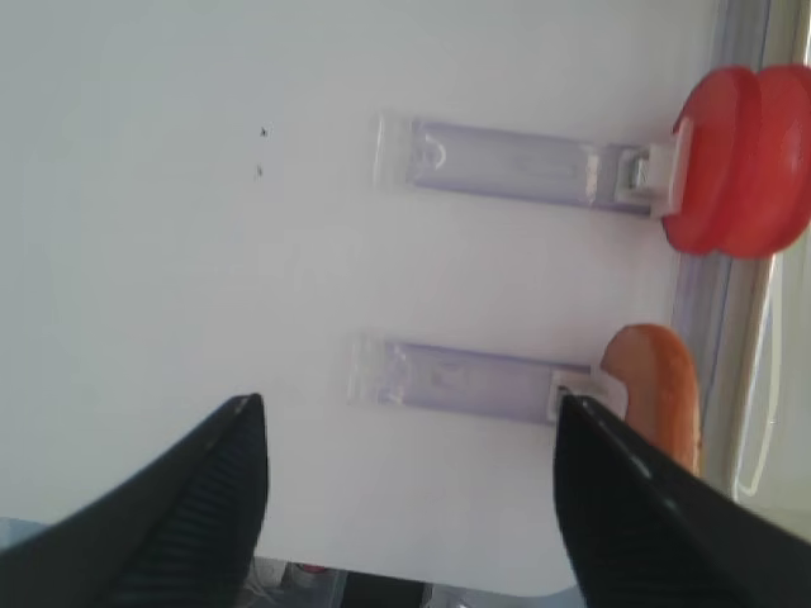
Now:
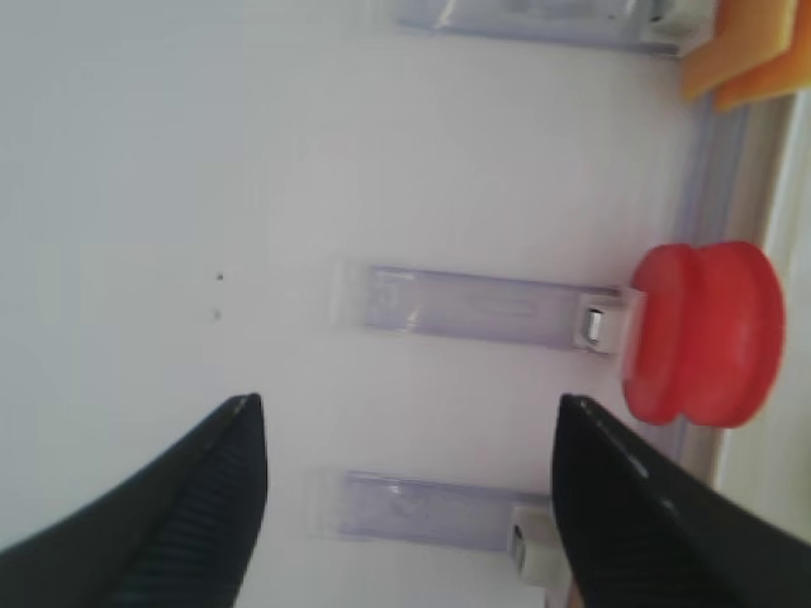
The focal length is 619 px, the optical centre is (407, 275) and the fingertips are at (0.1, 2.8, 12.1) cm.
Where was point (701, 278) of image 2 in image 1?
[757, 99]
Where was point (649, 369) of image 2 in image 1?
[695, 202]
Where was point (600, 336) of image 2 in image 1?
[644, 180]
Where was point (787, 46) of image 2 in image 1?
out of view
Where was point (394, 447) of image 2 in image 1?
[434, 312]
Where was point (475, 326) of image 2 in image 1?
[518, 186]
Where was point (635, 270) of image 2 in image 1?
[684, 103]
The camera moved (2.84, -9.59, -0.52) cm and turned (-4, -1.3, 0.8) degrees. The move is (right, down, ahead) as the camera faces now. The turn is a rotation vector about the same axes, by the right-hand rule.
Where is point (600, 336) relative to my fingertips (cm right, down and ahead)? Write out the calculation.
Match in image 1: (644, 180)
Lens distortion: small
With the camera's turn undone = (644, 180) rotated by (4, 1.3, -0.8) degrees = (662, 131)
Parallax in y = 131 - 336 = -205 px
Pixels from centre = 131 - 275 = -144 px
Depth = (focal length * move down - pixels from centre * move ahead) / parallax = (619 * (-9.59) - (-144) * (-0.52)) / (-205) = (-5936.21 - 74.88) / (-205) = -6011.09 / (-205) = 29.3 cm
Right of the camera = (x - centre x) * depth / focal length = (600 - 407) * 29.3 / 619 = 9.1 cm
Down from the camera = (y - centre y) * depth / focal length = (336 - 275) * 29.3 / 619 = 2.9 cm
From the fingertips = (right, down, depth) - fingertips = (9.1, 2.9, 29.3) - (0.1, 2.8, 12.1) = (9.0, 0.1, 17.2) cm
If I closed now, would that point be between the fingertips? no
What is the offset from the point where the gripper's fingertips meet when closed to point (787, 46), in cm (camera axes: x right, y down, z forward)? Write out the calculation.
Match in image 1: out of view, so can't triangulate
Depth by eye ~ 21.1 cm
Right of the camera ~ 12.8 cm
Down from the camera ~ -7.7 cm
From the fingertips = (right, down, depth) - fingertips = (12.8, -7.7, 21.1) - (0.1, 2.8, 12.1) = (12.7, -10.5, 9.0) cm
If I closed now, would that point be between the fingertips? no
